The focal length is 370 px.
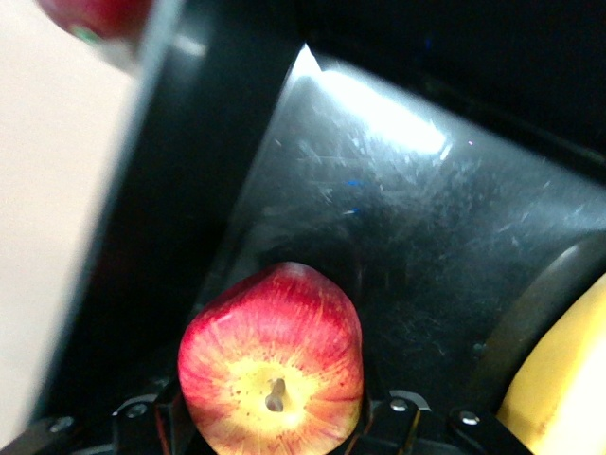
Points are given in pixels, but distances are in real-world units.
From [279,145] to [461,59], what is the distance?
0.091 meters

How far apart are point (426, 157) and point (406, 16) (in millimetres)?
68

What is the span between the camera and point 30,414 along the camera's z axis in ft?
0.373

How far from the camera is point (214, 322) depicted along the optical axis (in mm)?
120

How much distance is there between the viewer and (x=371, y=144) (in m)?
0.183

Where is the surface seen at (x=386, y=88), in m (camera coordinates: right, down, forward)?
(0.039, -0.069, 0.177)

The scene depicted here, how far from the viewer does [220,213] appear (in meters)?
0.181

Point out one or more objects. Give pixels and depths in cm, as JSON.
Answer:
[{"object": "banana", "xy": [568, 380], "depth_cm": 15.7}, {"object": "apple", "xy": [272, 380], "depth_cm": 12.0}]

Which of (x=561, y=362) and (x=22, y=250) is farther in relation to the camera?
(x=22, y=250)

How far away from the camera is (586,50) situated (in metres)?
0.108

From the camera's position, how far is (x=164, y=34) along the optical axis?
0.301 ft

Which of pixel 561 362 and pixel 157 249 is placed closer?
pixel 157 249

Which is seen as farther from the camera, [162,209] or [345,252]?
[345,252]

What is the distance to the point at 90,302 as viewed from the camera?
113 millimetres

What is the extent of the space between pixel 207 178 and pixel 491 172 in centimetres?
13.4

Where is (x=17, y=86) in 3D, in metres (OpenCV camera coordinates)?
(-0.161, -0.081, 0.203)

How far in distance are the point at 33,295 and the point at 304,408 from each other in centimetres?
20.1

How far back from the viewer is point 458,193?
181 millimetres
